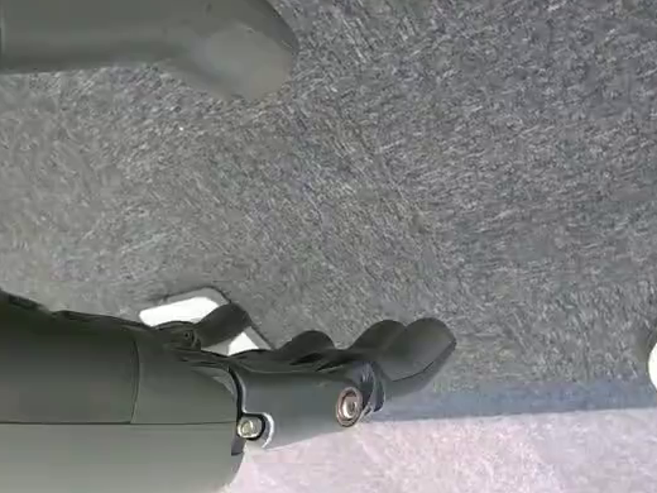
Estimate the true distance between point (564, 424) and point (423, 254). About 51.9 centimetres.
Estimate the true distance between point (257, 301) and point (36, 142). About 56.6 centimetres.
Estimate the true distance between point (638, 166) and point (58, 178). About 106.9 centimetres.
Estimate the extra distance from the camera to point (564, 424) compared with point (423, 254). About 19.5 centimetres.
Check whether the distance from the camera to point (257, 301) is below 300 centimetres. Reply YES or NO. YES.
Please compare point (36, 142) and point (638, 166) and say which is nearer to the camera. Point (638, 166).
